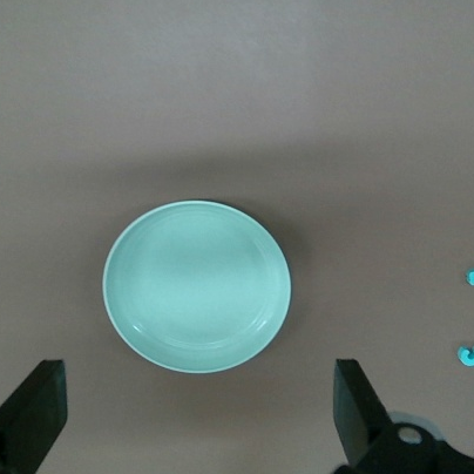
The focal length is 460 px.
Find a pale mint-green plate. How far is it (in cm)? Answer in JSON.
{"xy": [198, 285], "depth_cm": 50.2}
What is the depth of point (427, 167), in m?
0.478
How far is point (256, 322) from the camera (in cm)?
50.6
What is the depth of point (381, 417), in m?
0.115
